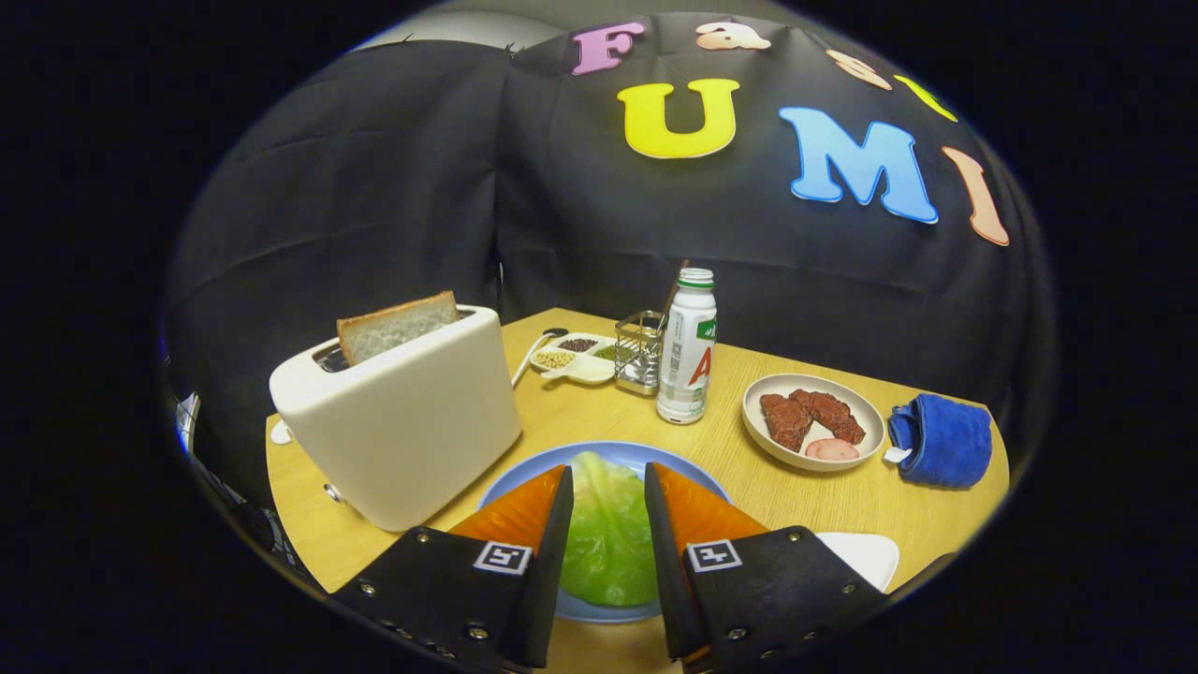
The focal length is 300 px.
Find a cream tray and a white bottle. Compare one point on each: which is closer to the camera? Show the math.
Cream tray: pixel (812, 446), depth ≈ 27.0 cm
White bottle: pixel (687, 346), depth ≈ 31.8 cm
Depths: 27.0 < 31.8
Closer: cream tray
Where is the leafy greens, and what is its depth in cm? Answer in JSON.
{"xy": [608, 534], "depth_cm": 16.9}
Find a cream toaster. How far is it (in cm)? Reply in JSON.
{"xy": [402, 421], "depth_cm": 16.7}
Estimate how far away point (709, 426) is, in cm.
35.4
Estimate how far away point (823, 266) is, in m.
0.49
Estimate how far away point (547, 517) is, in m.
0.09
